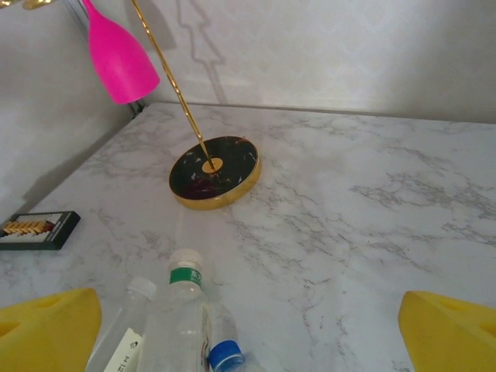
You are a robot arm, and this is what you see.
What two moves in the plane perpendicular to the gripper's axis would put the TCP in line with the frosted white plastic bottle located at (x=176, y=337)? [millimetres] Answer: Left: 66 millimetres, down: 164 millimetres
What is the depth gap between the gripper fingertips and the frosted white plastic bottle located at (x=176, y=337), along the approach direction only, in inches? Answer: 4.8 inches
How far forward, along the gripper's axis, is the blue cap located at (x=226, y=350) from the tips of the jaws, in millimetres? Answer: 122 millimetres
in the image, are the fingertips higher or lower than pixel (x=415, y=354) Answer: Higher
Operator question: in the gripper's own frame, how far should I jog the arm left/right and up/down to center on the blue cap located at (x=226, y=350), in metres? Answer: Left: 0.021 metres, down: 0.180 metres
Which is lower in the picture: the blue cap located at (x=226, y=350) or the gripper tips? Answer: The blue cap located at (x=226, y=350)
